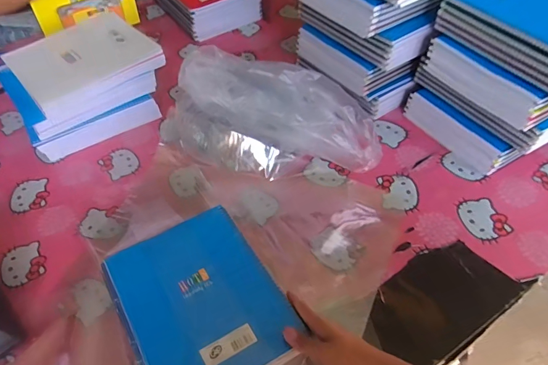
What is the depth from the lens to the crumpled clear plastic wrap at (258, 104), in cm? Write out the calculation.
Opposite edges: (176, 98), (381, 145)
Physical span parallel to the image plane ~ 37.4 cm
Span in pixels = sqrt((381 - 176)**2 + (145 - 98)**2) = 210 px
Focal length ~ 380 px
Distance from the camera = focal length * physical span / span in pixels = 380 * 37.4 / 210 = 67.7 cm
